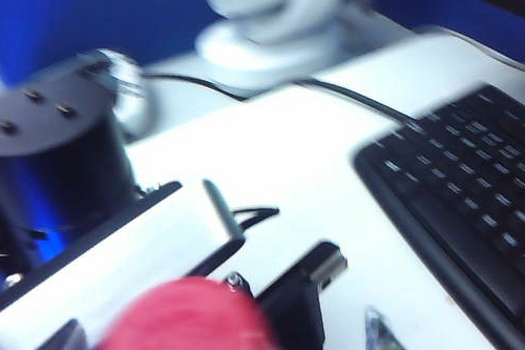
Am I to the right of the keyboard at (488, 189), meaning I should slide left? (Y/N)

N.

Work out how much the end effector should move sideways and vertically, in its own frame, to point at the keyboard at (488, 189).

16.9 centimeters right / 13.9 centimeters down.

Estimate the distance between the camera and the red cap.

8.6 centimeters.

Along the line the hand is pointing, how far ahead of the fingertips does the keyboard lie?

22.8 centimeters.

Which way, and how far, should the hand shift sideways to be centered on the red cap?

0.4 centimeters left.

